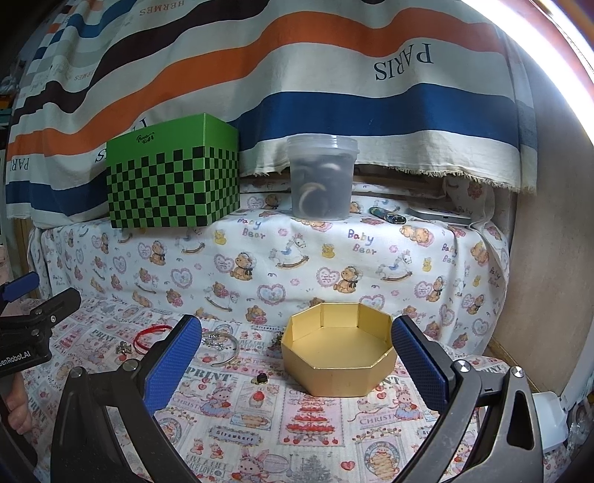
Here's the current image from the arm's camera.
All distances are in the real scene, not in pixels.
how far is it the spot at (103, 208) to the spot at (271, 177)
35.6 cm

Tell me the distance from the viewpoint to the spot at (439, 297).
27.2 cm

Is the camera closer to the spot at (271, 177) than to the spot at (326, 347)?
nope

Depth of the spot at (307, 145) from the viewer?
24.4 cm

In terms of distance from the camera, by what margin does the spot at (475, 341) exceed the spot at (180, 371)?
20.1 cm

